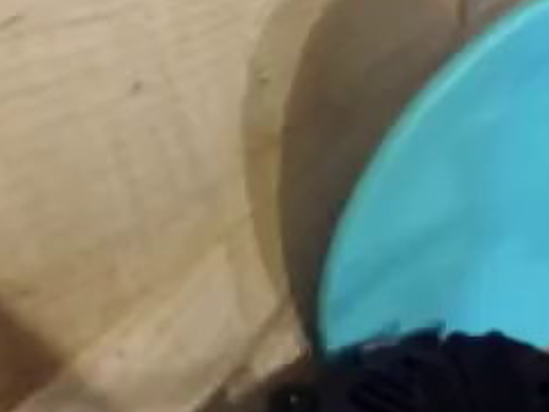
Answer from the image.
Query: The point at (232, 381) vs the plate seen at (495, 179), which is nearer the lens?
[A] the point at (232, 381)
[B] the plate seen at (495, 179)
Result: A
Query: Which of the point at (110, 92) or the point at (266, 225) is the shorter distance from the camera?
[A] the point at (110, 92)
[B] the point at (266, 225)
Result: A
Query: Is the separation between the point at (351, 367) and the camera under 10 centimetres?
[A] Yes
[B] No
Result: B
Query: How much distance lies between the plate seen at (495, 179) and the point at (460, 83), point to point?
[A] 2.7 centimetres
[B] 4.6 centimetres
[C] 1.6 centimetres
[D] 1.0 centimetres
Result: A
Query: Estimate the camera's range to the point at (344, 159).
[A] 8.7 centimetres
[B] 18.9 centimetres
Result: B
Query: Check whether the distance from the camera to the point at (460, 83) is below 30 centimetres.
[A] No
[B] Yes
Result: B
